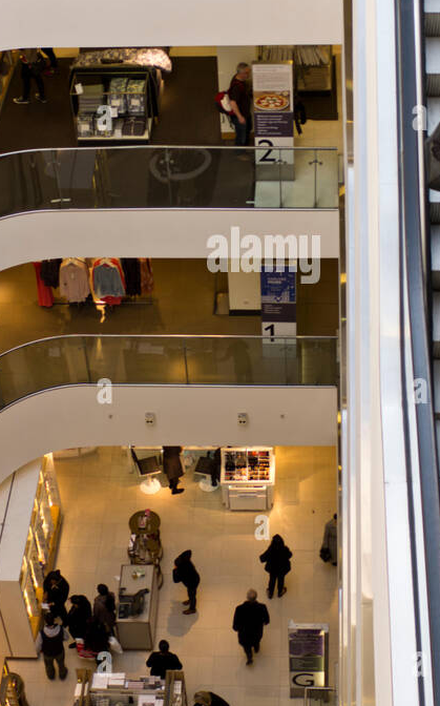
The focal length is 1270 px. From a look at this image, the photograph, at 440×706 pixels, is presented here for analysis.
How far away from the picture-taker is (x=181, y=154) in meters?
13.0

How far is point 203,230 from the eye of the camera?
43.7 ft

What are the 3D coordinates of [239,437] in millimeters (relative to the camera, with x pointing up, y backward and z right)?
(-988, -14885, 236)

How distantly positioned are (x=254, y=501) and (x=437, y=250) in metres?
10.8

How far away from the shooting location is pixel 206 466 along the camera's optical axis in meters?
17.2

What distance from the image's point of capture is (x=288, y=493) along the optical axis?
684 inches

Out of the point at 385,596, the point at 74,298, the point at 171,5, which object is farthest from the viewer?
the point at 74,298

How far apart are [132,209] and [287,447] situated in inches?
217

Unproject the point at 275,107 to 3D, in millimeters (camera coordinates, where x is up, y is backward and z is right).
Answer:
(2542, -13017, 577)

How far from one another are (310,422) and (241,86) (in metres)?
3.88

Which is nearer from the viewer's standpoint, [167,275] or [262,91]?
[262,91]

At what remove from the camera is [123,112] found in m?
14.2

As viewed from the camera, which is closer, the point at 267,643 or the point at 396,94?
the point at 396,94

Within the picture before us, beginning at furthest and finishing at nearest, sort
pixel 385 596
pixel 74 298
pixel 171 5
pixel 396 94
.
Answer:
1. pixel 74 298
2. pixel 171 5
3. pixel 396 94
4. pixel 385 596

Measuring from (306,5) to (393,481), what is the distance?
25.1 ft

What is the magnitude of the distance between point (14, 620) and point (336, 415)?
4.57 metres

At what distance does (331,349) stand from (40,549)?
4.78 meters

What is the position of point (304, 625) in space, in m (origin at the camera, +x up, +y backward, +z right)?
(-3.13, -14.66, 0.97)

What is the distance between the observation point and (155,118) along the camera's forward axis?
14.8m

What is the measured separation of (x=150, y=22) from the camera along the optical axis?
40.7 feet

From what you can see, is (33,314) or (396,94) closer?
(396,94)

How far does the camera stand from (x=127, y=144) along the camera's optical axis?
1438cm

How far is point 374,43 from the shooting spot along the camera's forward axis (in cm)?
667
